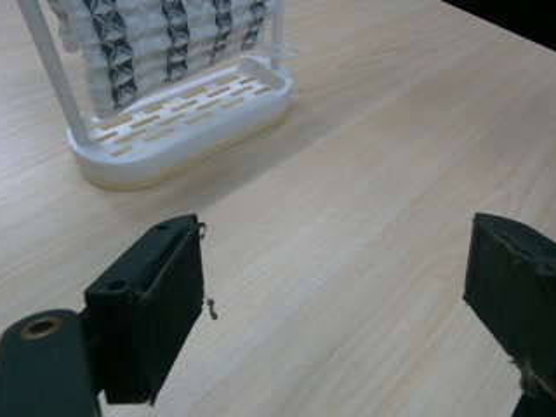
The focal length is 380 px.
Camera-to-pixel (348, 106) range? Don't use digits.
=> thirty-two centimetres
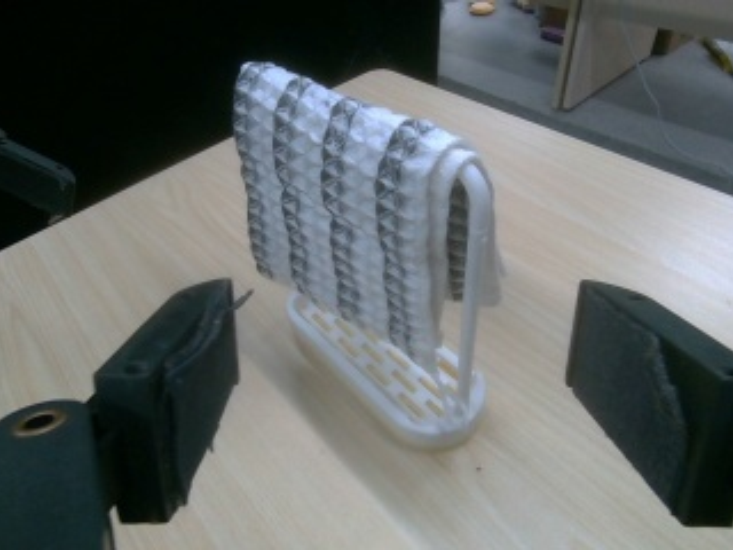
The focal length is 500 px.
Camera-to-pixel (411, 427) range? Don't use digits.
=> twenty-nine centimetres
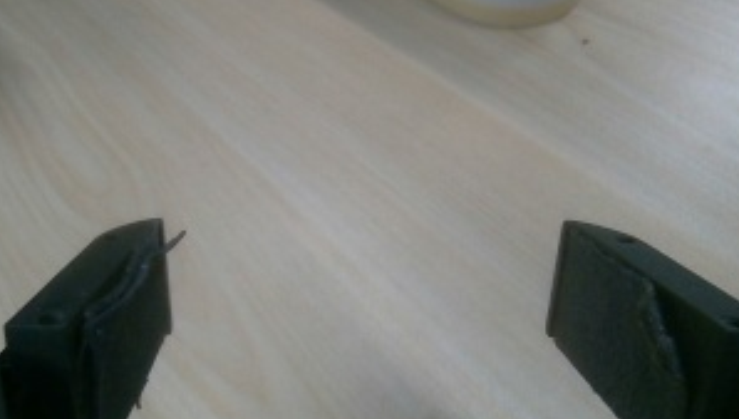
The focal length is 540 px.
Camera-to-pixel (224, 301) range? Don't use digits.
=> sixteen centimetres
